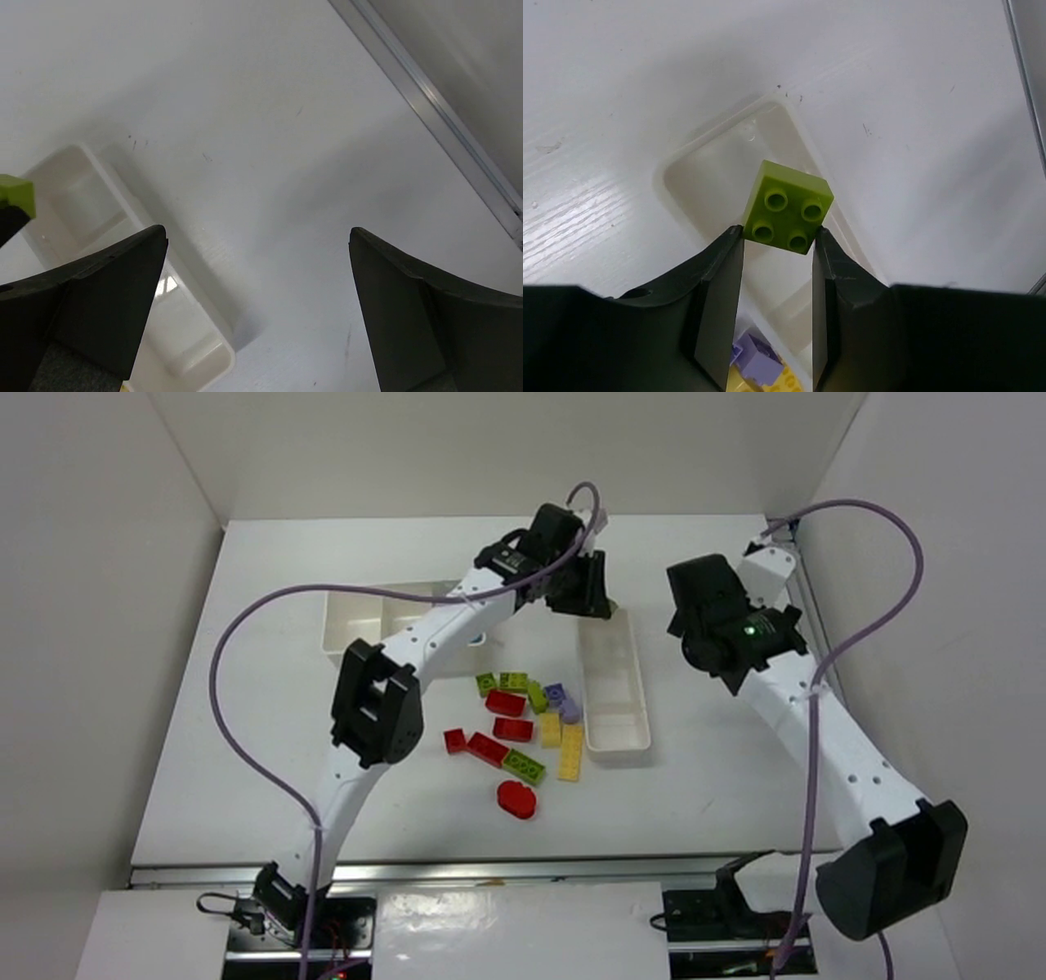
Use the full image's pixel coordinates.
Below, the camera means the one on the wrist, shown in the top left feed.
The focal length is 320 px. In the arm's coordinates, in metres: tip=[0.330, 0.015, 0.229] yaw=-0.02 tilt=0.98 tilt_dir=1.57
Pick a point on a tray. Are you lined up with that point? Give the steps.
Tray: at (184, 327)
Spot straight below the gripper: (269, 231)
Error right in the picture ≈ -0.094 m
Error up in the picture ≈ -0.105 m
Picture right, in the arm's axes = (cos(yaw), sin(yaw)) = (cos(-0.02), sin(-0.02)) = (1.000, -0.020)
Picture up, in the arm's axes = (-sin(yaw), cos(yaw)) = (0.020, 1.000)
Move = error right * picture right + error up * picture up = -0.094 * (1.000, -0.020) + (-0.105) * (0.020, 1.000) = (-0.096, -0.103) m
New position = tip + move = (0.330, 0.015) + (-0.096, -0.103) = (0.234, -0.088) m
Length of the move = sqrt((-0.096)^2 + (-0.103)^2) = 0.141 m
Lined up (within 0.02 m)? 0.141 >= 0.02, so no
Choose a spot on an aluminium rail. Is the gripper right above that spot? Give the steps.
Aluminium rail: at (433, 106)
Spot straight below the gripper: (269, 231)
Error right in the picture ≈ 0.208 m
Error up in the picture ≈ 0.159 m
Picture right, in the arm's axes = (cos(yaw), sin(yaw)) = (cos(-0.02), sin(-0.02)) = (1.000, -0.020)
Picture up, in the arm's axes = (-sin(yaw), cos(yaw)) = (0.020, 1.000)
Move = error right * picture right + error up * picture up = 0.208 * (1.000, -0.020) + 0.159 * (0.020, 1.000) = (0.211, 0.155) m
New position = tip + move = (0.330, 0.015) + (0.211, 0.155) = (0.541, 0.170) m
Length of the move = sqrt(0.211^2 + 0.155^2) = 0.262 m
Lined up (within 0.02 m)? 0.262 >= 0.02, so no
